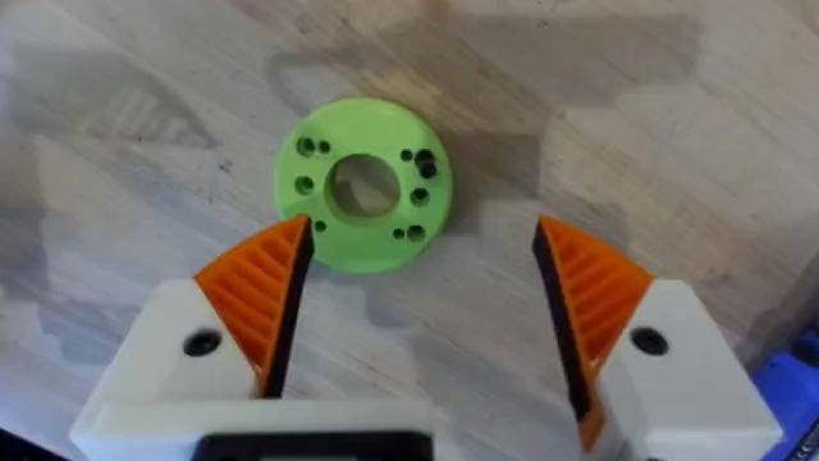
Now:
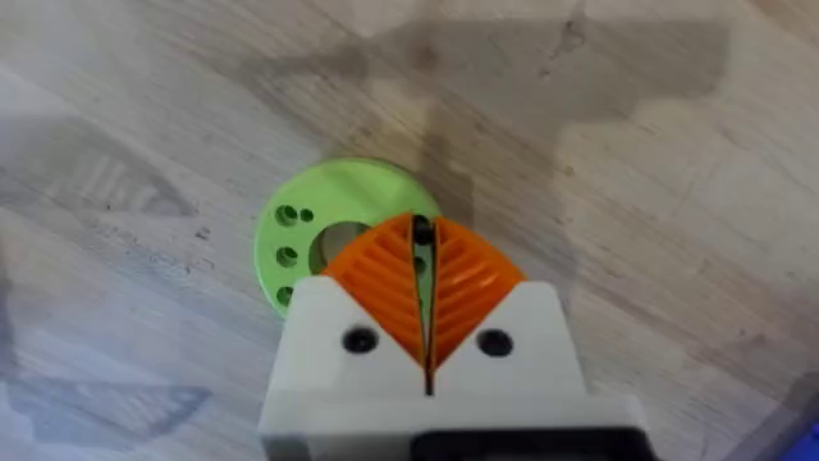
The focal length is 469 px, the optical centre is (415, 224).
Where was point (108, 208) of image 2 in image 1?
[139, 139]
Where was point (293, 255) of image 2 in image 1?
[310, 185]
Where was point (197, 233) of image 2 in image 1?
[221, 165]
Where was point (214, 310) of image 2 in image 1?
[234, 239]
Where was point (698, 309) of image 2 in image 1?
[672, 247]
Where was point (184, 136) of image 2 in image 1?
[213, 73]
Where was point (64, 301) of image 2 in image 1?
[95, 227]
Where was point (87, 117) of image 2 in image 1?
[124, 52]
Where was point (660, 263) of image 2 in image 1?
[641, 204]
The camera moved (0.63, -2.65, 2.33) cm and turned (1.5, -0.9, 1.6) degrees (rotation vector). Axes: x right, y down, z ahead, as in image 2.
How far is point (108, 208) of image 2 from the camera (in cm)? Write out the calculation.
In image 1: (139, 139)
Lens distortion: small
With the camera's turn undone = (139, 139) rotated by (-1.5, 0.9, -1.6) degrees = (148, 160)
Shift in y = 160 - 208 = -48 px
Pixels from centre = 160 - 224 = -64 px
Depth = (focal length * move down - pixels from centre * move ahead) / shift = (469 * (-2.65) - (-64) * 2.33) / (-48) = (-1242.85 - (-149.12)) / (-48) = -1093.73 / (-48) = 22.8 cm
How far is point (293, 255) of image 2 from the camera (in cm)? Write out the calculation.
In image 1: (310, 185)
Lens distortion: small
With the camera's turn undone = (310, 185) rotated by (-1.5, 0.9, -1.6) degrees = (317, 200)
Shift in y = 200 - 255 = -55 px
Pixels from centre = 200 - 224 = -24 px
Depth = (focal length * move down - pixels from centre * move ahead) / shift = (469 * (-2.65) - (-24) * 2.33) / (-55) = (-1242.85 - (-55.92)) / (-55) = -1186.93 / (-55) = 21.6 cm
